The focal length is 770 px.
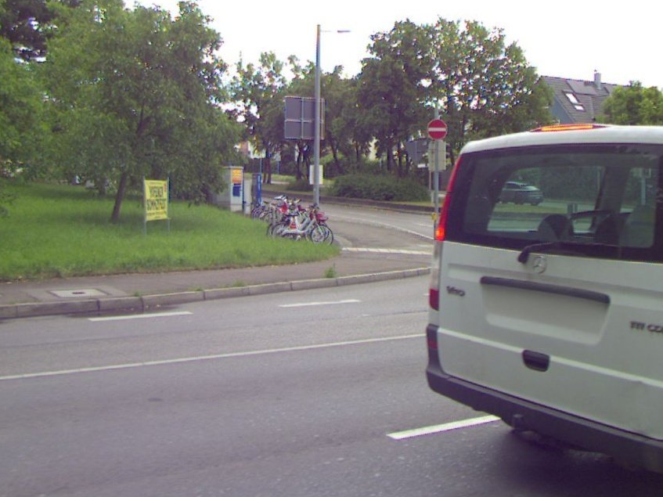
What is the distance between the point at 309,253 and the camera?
1838cm

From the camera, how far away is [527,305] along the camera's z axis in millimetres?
3978

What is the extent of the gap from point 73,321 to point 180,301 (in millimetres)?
2155

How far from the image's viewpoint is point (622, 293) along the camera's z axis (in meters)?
3.62

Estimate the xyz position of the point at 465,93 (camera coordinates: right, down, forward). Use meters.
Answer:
(8.65, -9.73, 50.80)

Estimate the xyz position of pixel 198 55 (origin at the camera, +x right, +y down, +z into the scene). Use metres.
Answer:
(-4.37, -6.05, 24.57)

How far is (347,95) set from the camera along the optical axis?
5558 cm

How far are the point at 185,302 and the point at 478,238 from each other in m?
7.74

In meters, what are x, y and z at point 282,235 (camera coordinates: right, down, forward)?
(-1.32, -0.32, 20.09)

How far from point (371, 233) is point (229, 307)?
14.9m

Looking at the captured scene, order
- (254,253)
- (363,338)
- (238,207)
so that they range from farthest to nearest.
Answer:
1. (238,207)
2. (254,253)
3. (363,338)

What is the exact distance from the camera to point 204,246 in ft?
53.3

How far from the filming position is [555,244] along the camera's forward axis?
3.93m

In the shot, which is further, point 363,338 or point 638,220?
point 363,338

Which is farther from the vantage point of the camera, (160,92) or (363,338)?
(160,92)

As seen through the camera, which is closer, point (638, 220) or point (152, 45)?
point (638, 220)

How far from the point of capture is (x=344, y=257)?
17718 mm

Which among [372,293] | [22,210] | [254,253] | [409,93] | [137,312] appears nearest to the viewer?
[137,312]

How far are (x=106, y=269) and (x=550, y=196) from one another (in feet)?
36.2

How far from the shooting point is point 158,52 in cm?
2311

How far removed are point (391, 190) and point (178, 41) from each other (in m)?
28.0

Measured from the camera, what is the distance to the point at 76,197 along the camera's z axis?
29954 millimetres

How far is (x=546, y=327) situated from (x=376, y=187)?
46.8 metres
